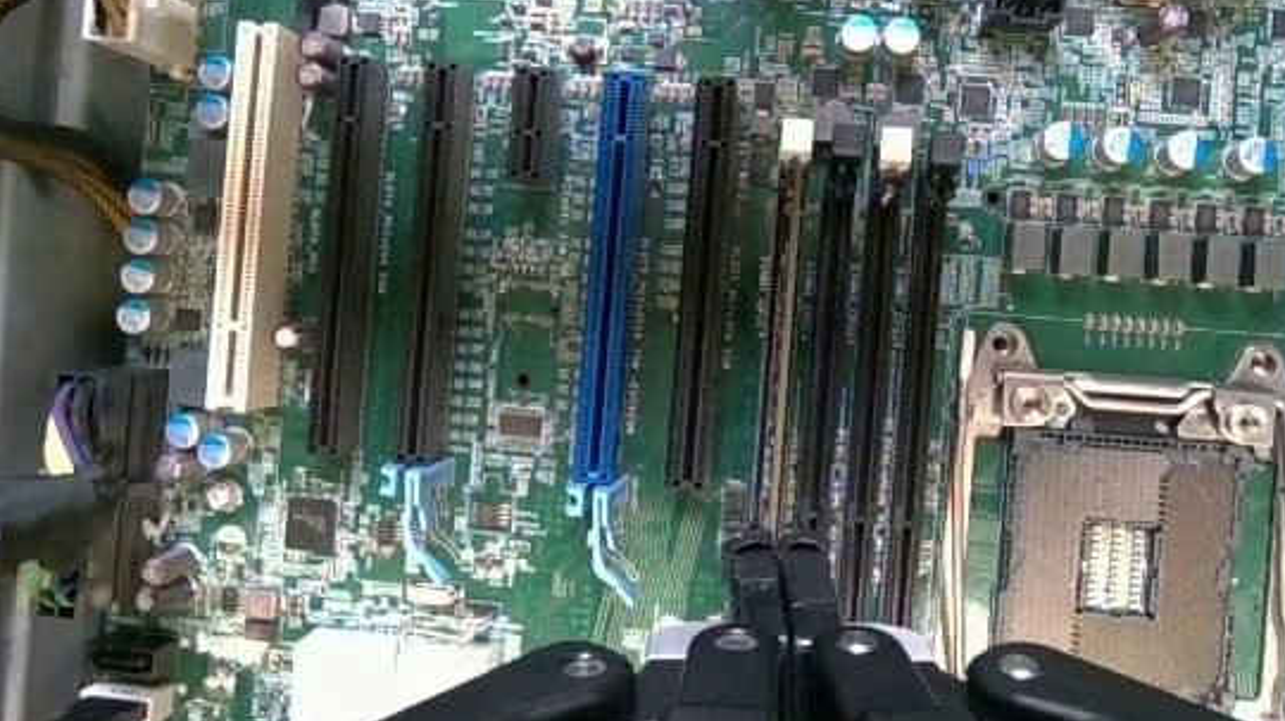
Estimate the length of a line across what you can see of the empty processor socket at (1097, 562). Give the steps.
True size ≈ 4.7 cm
Edges: (1011, 555), (1227, 573)
Size in pixels = √((1227 − 1011)² + (573 − 555)²) = 217 px
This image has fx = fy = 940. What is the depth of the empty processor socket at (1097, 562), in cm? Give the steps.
Distance from the camera = focal length × true size / size in pixels = 940 × 4.7 / 217 = 20.4 cm
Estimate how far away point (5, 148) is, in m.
0.183
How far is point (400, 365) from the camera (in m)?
0.209
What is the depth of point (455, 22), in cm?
21.8
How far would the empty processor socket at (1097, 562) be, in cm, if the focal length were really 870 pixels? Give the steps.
Distance from the camera = focal length × true size / size in pixels = 870 × 4.7 / 217 = 18.8 cm
